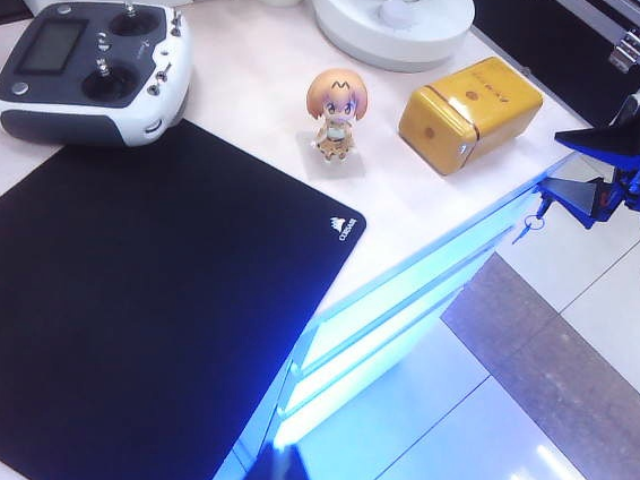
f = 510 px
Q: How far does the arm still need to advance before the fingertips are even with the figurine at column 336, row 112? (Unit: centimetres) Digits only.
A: 39.9
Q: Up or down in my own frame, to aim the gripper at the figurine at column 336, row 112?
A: down
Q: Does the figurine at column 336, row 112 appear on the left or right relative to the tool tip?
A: right
